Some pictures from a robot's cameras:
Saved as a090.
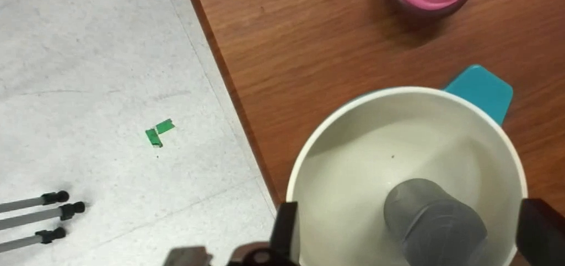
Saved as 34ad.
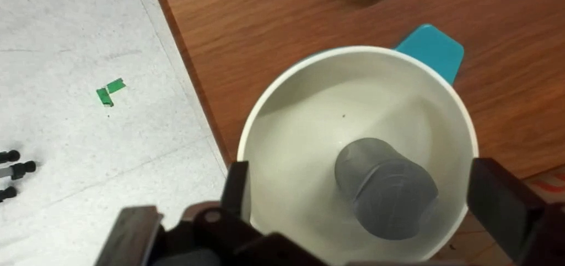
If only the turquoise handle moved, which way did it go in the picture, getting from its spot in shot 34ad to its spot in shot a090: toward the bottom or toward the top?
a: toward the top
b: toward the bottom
b

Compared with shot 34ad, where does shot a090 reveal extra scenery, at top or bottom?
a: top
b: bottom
a

